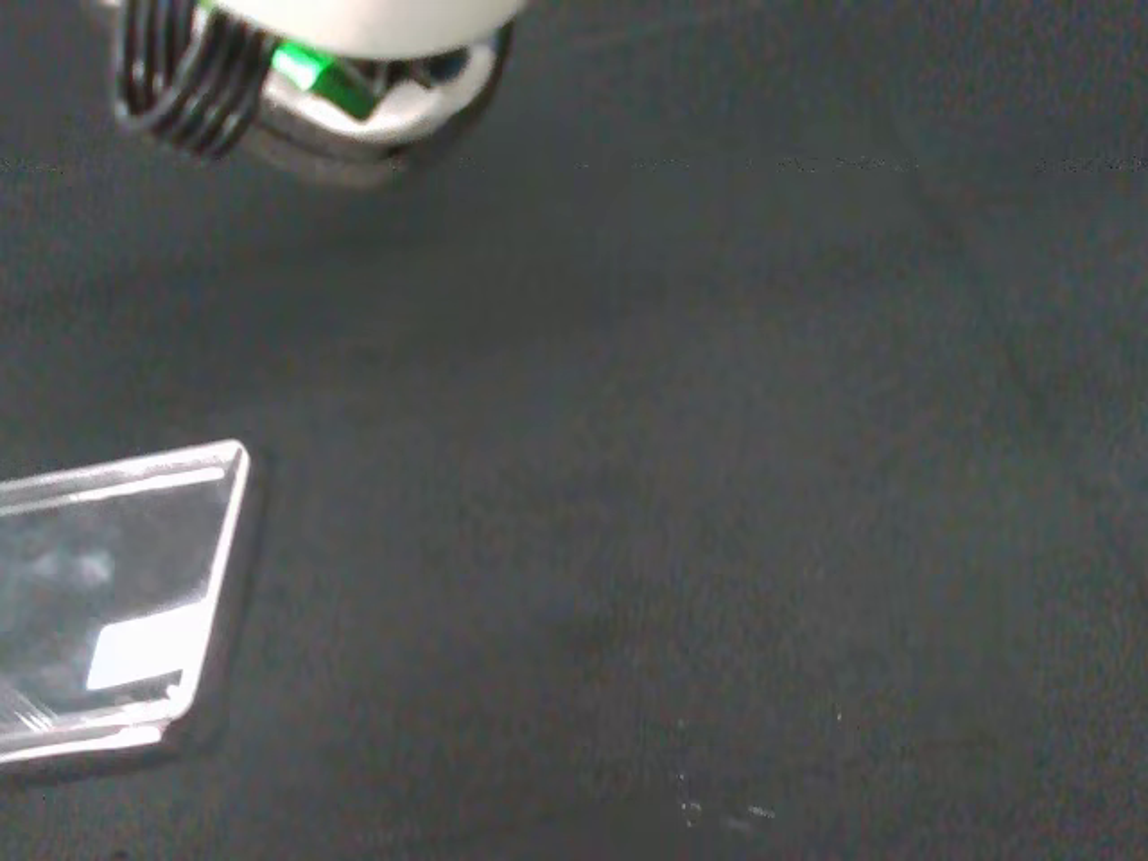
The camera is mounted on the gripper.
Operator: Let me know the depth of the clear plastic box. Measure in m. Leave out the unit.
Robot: 0.33
